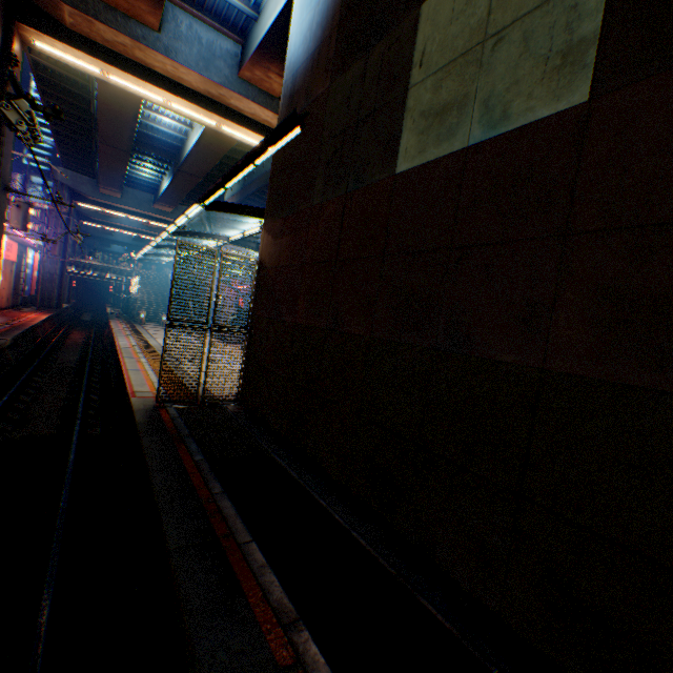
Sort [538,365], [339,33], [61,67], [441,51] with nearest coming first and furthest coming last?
[538,365] → [441,51] → [339,33] → [61,67]

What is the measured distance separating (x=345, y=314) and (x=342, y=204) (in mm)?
2538

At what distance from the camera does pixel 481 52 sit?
4.91m

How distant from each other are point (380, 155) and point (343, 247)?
191 cm

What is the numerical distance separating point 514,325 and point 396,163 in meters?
3.80

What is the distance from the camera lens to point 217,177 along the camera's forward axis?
33062 millimetres

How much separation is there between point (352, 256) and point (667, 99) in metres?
4.75

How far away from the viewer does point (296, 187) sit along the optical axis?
948cm

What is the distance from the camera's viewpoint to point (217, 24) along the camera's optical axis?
1458 centimetres

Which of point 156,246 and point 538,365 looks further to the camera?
point 156,246

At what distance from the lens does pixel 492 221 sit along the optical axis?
4.50 metres

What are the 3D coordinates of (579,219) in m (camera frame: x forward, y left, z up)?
(3.67, -2.65, 1.28)

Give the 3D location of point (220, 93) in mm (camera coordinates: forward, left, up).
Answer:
(15852, 5474, 11468)

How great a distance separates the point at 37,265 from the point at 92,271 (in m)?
9.77

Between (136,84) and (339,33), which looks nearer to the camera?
(339,33)

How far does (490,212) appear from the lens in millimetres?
4543

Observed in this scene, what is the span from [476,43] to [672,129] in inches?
127

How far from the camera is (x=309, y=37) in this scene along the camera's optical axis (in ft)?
31.8

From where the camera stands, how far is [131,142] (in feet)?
80.2

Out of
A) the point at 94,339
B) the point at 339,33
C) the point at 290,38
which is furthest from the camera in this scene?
the point at 94,339

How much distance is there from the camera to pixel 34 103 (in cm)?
562

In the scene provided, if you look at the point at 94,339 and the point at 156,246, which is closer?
the point at 156,246

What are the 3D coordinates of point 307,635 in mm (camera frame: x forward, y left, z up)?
(3439, 296, -3058)
